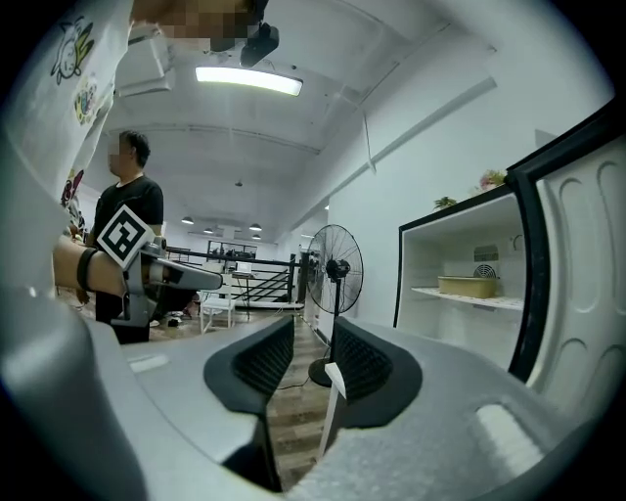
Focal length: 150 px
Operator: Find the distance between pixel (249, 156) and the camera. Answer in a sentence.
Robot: Pixel (249, 156) has a depth from the camera of 2.84 m.
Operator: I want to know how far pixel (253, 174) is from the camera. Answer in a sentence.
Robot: The depth of pixel (253, 174) is 3.44 m.
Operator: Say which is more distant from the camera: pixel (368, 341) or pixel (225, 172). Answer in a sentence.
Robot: Comparing pixel (225, 172) and pixel (368, 341), the more distant object is pixel (225, 172).
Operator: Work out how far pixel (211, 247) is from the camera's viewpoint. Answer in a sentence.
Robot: The camera sees pixel (211, 247) at a depth of 4.70 m.
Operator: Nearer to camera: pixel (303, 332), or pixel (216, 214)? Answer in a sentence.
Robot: Out of pixel (303, 332) and pixel (216, 214), closest to the camera is pixel (303, 332).
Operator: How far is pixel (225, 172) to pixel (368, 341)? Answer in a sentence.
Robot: The direct distance between pixel (225, 172) and pixel (368, 341) works out to 4.38 m.
